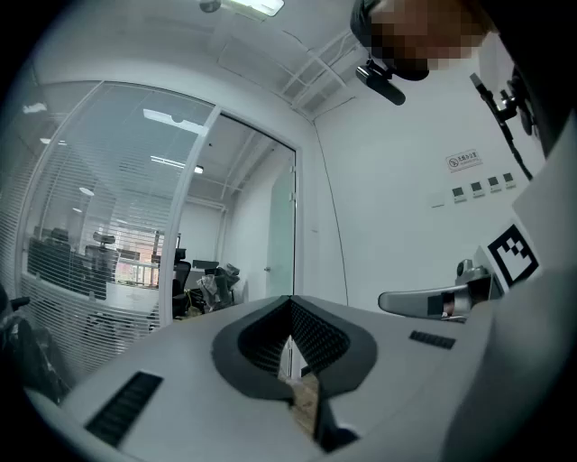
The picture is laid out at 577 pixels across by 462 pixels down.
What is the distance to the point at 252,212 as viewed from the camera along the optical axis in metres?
3.136

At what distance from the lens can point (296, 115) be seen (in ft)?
5.383

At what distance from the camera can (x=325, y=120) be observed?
1593 mm

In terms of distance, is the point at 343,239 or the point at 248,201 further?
the point at 248,201

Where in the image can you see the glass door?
(281, 236)

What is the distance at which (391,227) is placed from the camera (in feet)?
2.803

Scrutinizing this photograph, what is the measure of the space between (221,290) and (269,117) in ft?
10.097

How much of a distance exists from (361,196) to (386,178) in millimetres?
258

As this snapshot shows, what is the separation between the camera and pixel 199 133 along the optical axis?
2.726 feet

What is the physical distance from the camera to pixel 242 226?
3.520 meters

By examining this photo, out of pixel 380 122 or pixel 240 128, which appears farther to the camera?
pixel 240 128

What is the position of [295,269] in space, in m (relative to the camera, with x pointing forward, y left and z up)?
(1.175, -0.052, -0.343)

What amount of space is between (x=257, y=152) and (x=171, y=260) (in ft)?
10.044

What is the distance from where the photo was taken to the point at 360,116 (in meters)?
1.160

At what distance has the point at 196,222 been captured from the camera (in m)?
4.092

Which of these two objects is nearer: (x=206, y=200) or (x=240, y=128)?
(x=240, y=128)

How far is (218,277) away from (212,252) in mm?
2037

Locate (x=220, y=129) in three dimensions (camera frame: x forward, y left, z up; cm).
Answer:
(243.8, 153.1, 225.0)
